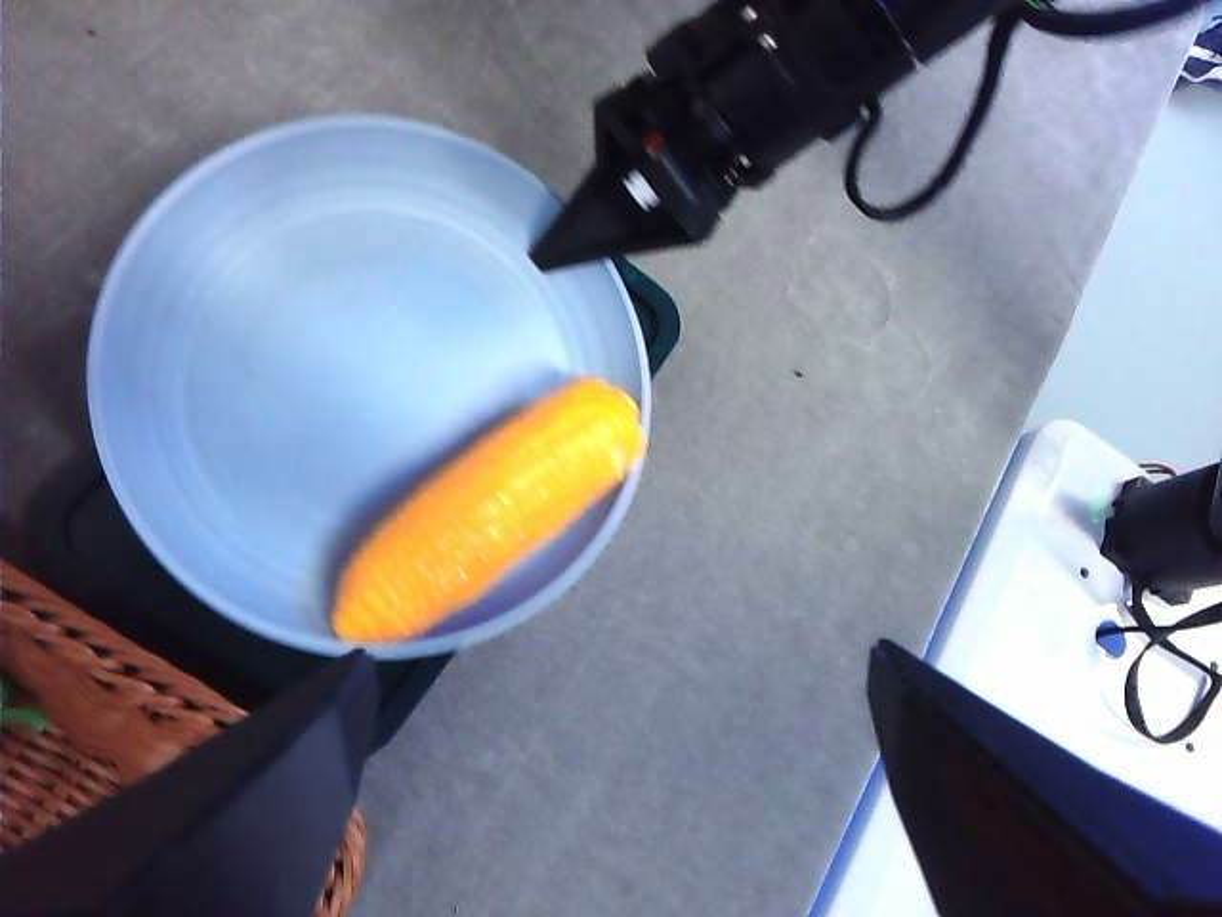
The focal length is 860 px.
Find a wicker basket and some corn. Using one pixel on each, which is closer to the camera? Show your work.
Wicker basket: at (121, 707), depth ~ 28.8 cm
Corn: at (499, 501), depth ~ 33.5 cm
Comparison: 28.8 < 33.5
Closer: wicker basket
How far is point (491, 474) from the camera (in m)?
0.336
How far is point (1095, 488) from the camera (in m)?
0.498
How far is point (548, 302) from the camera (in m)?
0.393
